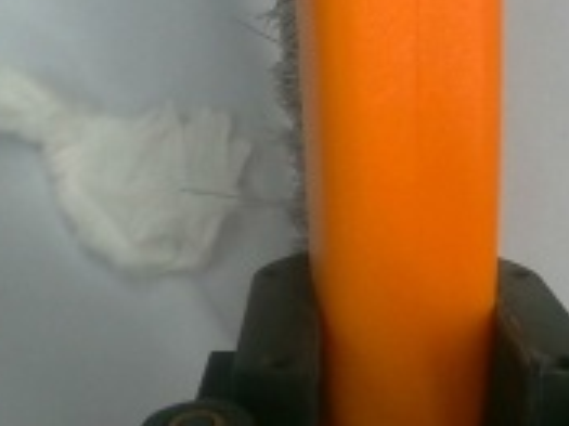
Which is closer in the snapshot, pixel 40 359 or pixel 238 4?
pixel 40 359

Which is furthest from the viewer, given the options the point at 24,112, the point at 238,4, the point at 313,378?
the point at 238,4

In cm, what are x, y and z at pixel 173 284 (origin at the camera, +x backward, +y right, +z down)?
(-16.9, -2.6, 1.7)

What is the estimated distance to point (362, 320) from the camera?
85 mm

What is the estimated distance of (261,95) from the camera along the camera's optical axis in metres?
0.180

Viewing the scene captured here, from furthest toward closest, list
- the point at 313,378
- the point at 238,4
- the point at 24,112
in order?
the point at 238,4 > the point at 24,112 > the point at 313,378

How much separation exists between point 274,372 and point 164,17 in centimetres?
12.7

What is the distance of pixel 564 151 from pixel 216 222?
0.095 m

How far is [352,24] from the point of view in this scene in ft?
0.260

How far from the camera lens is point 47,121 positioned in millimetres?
161

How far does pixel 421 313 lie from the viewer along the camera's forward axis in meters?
0.084

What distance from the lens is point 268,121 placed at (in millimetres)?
179

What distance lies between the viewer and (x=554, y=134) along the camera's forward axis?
0.188 m

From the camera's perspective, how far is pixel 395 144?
8.1cm

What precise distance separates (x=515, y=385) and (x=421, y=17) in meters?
0.042

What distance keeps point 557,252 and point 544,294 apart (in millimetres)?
100

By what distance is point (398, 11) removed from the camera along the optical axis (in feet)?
0.259

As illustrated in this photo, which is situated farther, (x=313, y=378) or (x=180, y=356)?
(x=180, y=356)

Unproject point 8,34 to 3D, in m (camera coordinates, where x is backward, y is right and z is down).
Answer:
(-0.175, -0.065, -0.042)

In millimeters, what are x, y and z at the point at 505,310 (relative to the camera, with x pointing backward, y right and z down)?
(-85, 27, 12)

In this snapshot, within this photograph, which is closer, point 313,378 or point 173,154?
point 313,378

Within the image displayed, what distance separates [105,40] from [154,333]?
7.2cm
